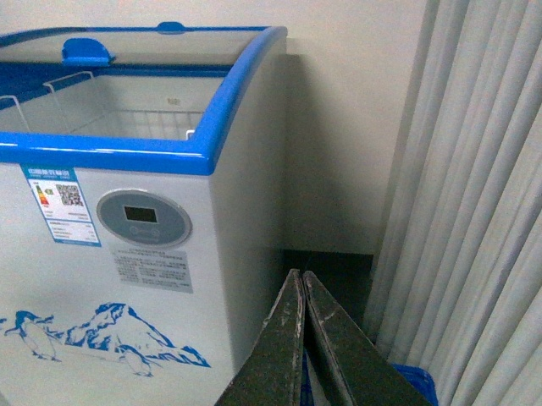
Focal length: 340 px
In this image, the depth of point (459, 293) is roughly 608 mm.
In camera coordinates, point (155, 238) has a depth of 393 mm.
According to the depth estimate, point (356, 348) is 68 mm from the camera.
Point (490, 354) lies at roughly 498 mm from the camera.
